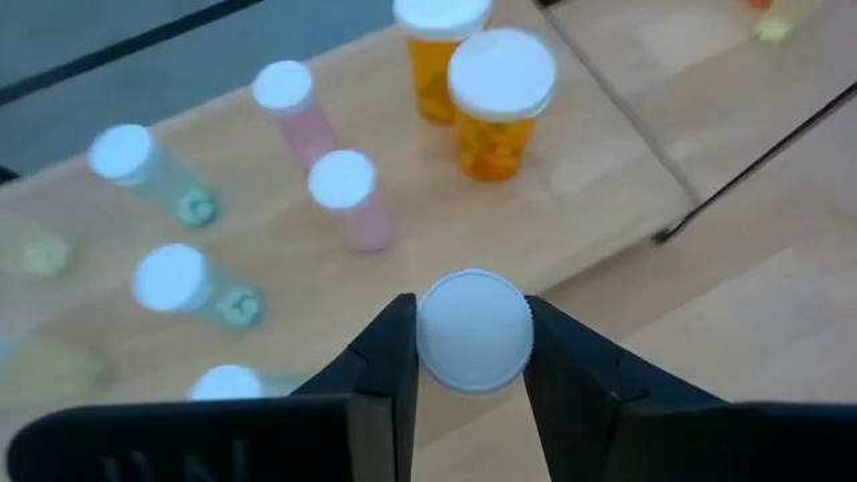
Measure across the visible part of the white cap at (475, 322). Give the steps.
Real size ≈ 2.7 cm
Endpoints: (475, 269), (475, 392)
Apparent size = 392 - 269 = 123 px
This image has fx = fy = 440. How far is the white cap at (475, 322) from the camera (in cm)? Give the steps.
Depth = focal length × real size / apparent size = 440 × 2.7 / 123 = 9.7 cm
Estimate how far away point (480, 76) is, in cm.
18.5
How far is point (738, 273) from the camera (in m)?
0.265
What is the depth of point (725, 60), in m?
0.319
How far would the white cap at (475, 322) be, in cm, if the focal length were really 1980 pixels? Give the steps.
Depth = focal length × real size / apparent size = 1980 × 2.7 / 123 = 43.5 cm
